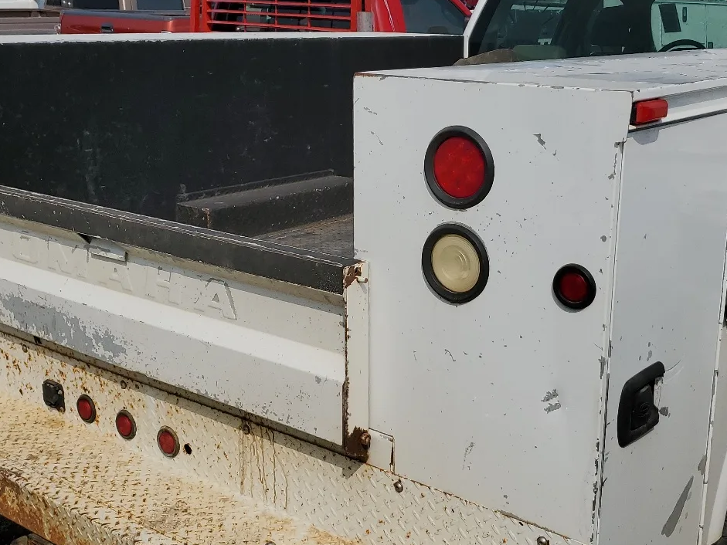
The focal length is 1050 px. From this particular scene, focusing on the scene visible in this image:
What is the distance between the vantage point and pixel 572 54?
4.70 metres

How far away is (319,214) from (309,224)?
61 mm

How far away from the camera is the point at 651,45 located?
4.51m

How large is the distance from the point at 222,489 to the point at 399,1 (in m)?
6.50

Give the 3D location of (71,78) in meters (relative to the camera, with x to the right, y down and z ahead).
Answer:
(-0.93, -0.62, 3.42)

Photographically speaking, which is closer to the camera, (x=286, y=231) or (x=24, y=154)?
(x=24, y=154)

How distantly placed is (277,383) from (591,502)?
757mm

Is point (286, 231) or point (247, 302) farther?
point (286, 231)

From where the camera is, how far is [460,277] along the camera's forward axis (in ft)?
6.69

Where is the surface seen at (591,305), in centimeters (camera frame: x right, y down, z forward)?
(41, 6, 187)

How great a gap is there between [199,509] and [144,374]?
1.22 ft

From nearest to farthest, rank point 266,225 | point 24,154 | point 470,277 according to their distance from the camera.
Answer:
point 470,277 → point 24,154 → point 266,225

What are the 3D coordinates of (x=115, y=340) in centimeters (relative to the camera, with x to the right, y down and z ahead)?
(-63, 17, 272)

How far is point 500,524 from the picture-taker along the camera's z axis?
207cm

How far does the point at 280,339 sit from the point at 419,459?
16.7 inches

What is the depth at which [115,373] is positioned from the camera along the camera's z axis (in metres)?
2.82

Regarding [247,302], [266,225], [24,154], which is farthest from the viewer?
[266,225]

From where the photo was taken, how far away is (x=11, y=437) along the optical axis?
291cm

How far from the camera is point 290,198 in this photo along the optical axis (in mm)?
4042

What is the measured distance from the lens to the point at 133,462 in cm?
279

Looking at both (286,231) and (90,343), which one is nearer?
(90,343)

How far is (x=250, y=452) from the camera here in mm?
2533

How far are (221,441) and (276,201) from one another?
154 centimetres
